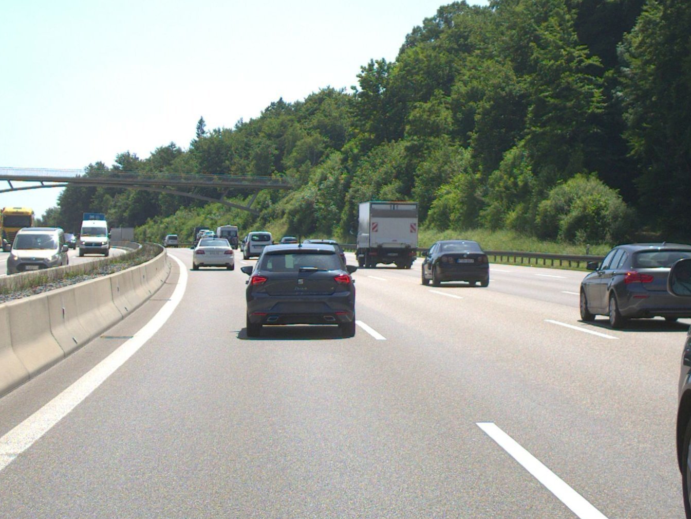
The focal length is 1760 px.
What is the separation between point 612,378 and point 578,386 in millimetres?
890

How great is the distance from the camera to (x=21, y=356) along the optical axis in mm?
18313

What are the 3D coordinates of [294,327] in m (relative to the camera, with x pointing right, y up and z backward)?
(-0.75, -1.00, -25.87)

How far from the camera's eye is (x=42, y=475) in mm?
11413

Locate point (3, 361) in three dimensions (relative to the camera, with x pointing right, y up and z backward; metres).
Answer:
(-3.37, -1.00, -17.26)

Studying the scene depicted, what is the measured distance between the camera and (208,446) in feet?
42.9

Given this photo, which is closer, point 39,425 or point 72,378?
point 39,425

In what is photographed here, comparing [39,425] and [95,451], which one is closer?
[95,451]

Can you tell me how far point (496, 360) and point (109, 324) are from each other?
7516mm

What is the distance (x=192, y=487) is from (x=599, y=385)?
8.24 meters

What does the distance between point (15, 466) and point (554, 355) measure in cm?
1237

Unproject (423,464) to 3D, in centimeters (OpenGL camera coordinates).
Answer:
(53, -139, -1206)

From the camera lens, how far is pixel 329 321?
25590mm

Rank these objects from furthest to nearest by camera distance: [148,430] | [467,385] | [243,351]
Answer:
1. [243,351]
2. [467,385]
3. [148,430]

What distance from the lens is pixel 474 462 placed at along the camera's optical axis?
12185 mm

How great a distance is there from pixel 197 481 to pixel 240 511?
1.12 m

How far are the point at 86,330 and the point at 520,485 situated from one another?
45.7 ft

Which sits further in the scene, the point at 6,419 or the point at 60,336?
the point at 60,336

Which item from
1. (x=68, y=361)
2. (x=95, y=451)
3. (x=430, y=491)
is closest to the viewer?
(x=430, y=491)

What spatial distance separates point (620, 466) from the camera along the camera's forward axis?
39.4 feet

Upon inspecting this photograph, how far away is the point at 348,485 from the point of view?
1098 cm

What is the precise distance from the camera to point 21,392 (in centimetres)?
1710

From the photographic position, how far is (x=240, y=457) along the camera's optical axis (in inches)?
486
